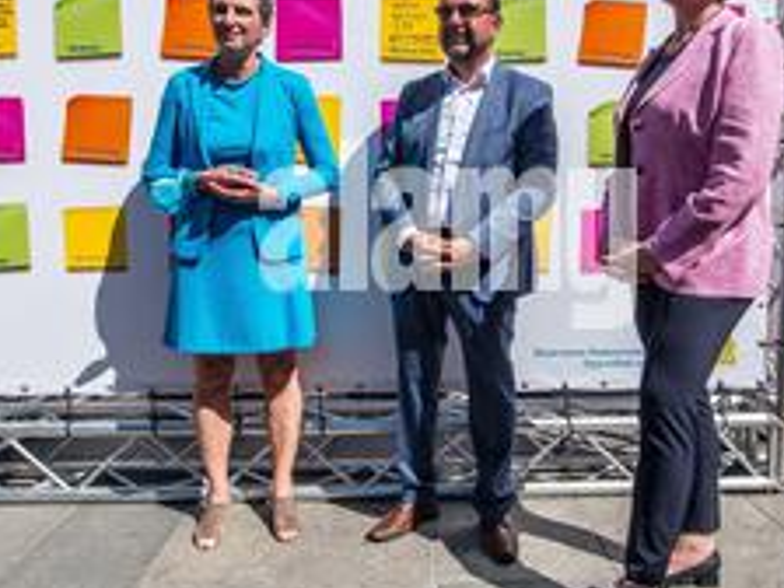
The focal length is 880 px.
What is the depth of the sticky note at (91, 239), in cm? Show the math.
Endpoints: (95, 206), (95, 272)
Real span ≈ 30.4 cm
Span in the image = 272 - 206 = 66 px
Distance = focal length × real span / span in the image = 880 × 30.4 / 66 = 405.3 cm
